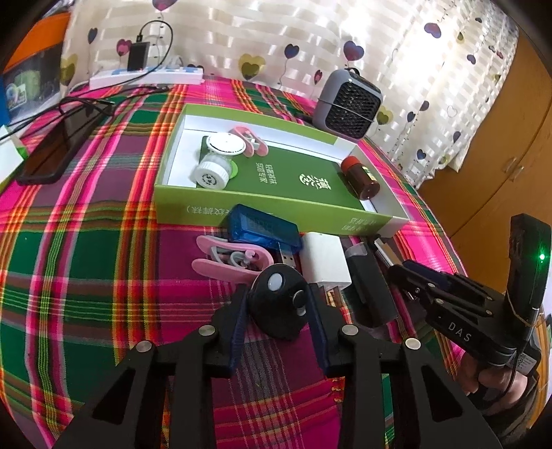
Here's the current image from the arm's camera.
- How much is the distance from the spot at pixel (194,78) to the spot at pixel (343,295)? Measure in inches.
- Approx. 17.6in.
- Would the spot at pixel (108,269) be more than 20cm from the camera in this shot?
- Nope.
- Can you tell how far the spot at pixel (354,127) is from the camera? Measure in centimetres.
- Approx. 33.6cm.
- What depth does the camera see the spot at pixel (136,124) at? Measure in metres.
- Approx. 0.190m.
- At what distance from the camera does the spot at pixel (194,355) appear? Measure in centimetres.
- Approx. 6.1cm.
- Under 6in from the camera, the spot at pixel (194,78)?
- Nope.
